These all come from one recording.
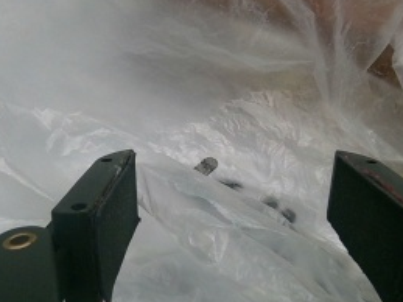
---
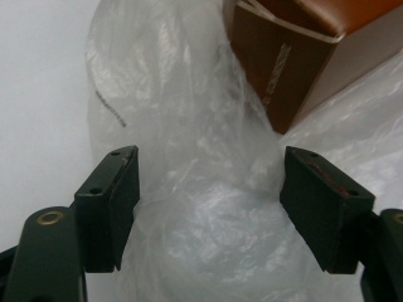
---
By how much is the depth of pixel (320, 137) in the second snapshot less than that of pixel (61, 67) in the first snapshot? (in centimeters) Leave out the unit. 8.4
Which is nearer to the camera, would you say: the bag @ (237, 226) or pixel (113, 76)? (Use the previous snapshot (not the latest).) bag @ (237, 226)
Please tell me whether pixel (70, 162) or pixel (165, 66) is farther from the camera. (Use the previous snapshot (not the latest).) pixel (165, 66)
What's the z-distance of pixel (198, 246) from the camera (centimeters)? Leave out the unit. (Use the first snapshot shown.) 12.5
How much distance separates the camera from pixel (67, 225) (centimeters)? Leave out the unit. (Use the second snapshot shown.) 5.8
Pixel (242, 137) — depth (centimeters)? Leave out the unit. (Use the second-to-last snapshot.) 16.6
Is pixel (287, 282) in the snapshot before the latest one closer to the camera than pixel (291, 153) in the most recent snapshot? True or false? False.
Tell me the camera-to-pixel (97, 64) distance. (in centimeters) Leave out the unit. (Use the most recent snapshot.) 13.4
